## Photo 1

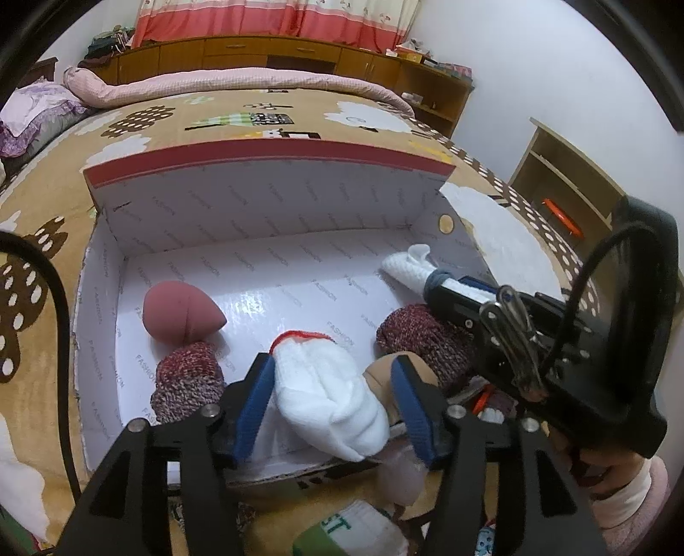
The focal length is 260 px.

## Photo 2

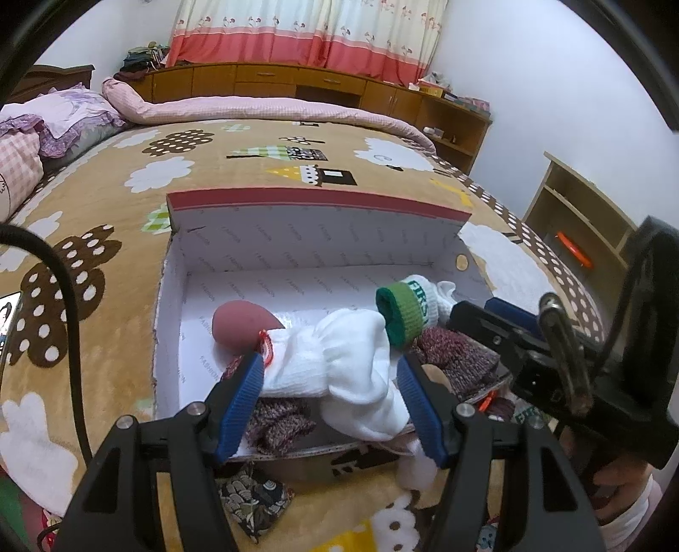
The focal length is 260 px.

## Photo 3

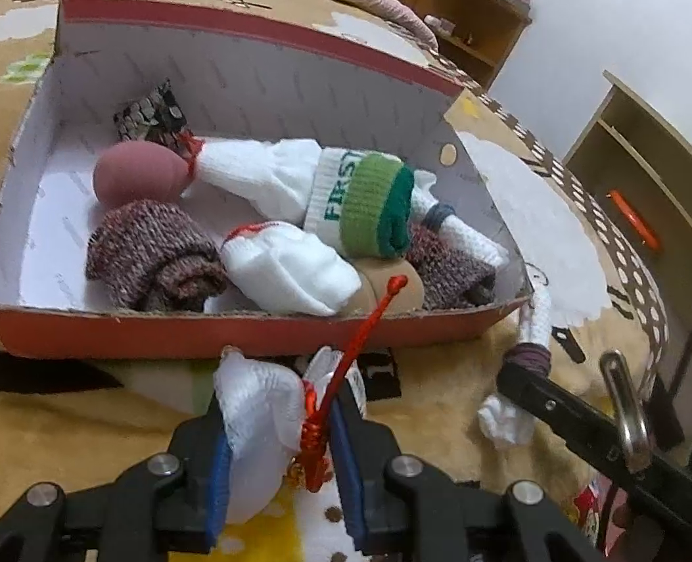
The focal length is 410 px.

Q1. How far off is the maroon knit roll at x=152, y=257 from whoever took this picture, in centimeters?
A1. 12.6 cm

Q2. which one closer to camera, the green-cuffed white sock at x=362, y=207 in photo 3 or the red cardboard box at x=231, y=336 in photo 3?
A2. The red cardboard box

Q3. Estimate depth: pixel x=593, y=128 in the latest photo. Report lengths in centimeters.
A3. 113.6 cm

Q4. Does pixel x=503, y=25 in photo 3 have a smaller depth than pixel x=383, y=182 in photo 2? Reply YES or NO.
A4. NO

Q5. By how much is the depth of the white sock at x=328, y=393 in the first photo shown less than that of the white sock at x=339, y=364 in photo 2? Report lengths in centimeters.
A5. 2.3 cm

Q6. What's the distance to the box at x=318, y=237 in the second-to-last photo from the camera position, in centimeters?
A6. 22.6 cm

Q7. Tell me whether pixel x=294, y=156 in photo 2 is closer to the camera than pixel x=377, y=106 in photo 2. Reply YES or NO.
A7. YES

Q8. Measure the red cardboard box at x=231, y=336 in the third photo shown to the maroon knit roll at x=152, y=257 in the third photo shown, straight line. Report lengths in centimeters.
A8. 4.2 cm

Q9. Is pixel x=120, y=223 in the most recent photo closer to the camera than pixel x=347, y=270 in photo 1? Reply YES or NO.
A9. YES

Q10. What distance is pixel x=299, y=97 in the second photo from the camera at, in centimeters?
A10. 180.7 cm

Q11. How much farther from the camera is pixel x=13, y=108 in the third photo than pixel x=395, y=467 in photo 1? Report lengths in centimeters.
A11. 8.6 cm

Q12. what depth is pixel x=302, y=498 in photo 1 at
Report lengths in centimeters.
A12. 12.0 cm

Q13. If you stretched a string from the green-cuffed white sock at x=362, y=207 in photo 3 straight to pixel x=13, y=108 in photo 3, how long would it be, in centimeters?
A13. 25.8 cm

